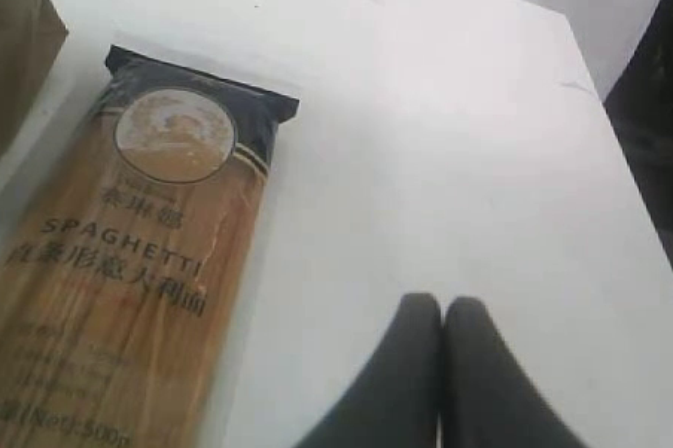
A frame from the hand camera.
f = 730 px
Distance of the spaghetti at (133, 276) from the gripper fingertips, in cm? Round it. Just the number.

20

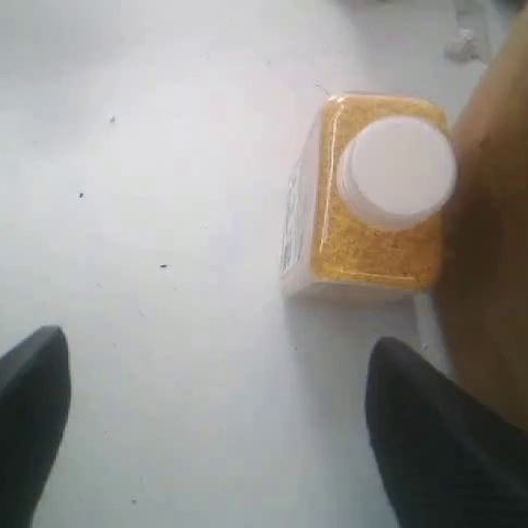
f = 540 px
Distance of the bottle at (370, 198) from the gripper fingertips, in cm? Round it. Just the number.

11

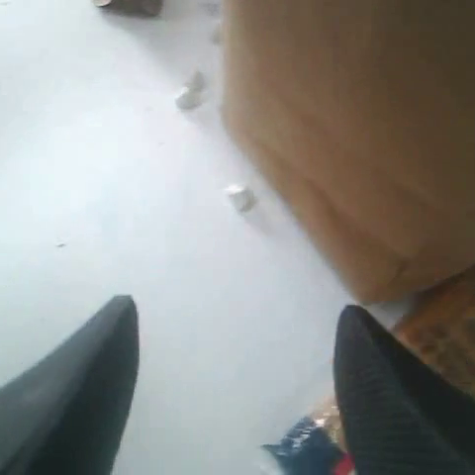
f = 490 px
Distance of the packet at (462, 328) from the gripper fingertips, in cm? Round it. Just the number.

29

